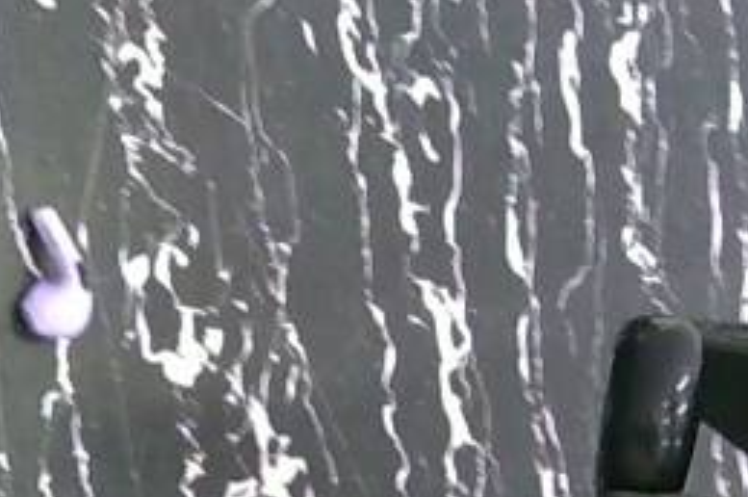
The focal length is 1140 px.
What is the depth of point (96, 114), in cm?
30.2
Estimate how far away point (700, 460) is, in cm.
57.2
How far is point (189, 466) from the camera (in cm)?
32.6
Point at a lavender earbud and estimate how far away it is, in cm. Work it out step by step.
Location: (53, 304)
Edge pixels: (56, 212), (56, 336)
Span in pixels = 336 - 212 = 124 px
Real span: about 3.1 cm
Distance = focal length * real span / span in pixels = 1140 * 3.1 / 124 = 28.5 cm
